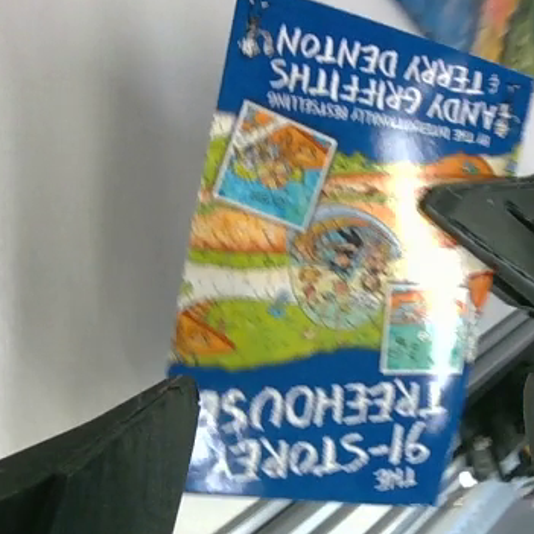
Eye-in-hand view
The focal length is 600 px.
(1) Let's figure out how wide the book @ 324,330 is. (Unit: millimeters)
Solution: about 125 millimeters
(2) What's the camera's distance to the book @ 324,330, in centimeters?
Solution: about 23.7 centimeters
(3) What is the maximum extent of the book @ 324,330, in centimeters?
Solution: about 19.0 centimeters
